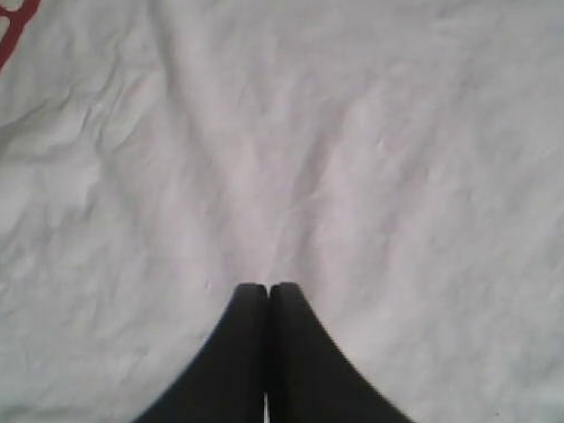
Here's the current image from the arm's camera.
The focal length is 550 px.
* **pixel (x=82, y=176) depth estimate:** 32.7 centimeters
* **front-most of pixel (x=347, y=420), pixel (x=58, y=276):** pixel (x=347, y=420)
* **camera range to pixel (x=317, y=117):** 28.8 centimeters
